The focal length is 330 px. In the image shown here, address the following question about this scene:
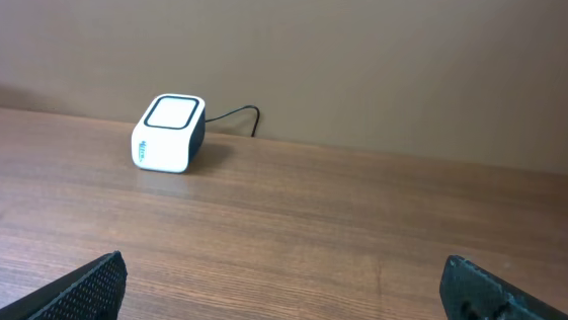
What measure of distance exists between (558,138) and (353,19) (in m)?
0.414

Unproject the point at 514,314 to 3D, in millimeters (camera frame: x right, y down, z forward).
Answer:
(46, 31, 66)

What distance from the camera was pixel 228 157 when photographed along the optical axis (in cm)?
55.9

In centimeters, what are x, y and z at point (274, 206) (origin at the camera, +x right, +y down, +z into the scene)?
(-1.2, 6.2, 44.5)

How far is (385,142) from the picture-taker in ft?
2.028

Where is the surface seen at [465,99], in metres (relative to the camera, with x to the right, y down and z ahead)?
(0.313, -0.104, 0.562)

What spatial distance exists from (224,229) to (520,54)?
532mm

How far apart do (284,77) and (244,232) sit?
31.1 cm

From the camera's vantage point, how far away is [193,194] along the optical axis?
1.485 feet

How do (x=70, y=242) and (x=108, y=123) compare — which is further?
(x=108, y=123)

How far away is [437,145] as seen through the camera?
0.606 m

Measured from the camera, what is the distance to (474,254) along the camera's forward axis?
0.388 m

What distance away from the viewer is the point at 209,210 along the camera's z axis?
425 mm

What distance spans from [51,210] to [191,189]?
0.557 ft

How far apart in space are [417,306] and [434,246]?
0.336 feet

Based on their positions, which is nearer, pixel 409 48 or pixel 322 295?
pixel 322 295

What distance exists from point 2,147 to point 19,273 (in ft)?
1.098

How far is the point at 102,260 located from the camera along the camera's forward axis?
8.6 centimetres

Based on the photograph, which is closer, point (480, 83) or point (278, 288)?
point (278, 288)

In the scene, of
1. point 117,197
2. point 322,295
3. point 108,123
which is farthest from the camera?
point 108,123

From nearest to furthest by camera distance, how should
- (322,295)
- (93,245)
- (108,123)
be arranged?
(322,295) → (93,245) → (108,123)

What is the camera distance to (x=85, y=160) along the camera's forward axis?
518 millimetres

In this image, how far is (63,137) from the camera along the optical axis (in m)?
0.584
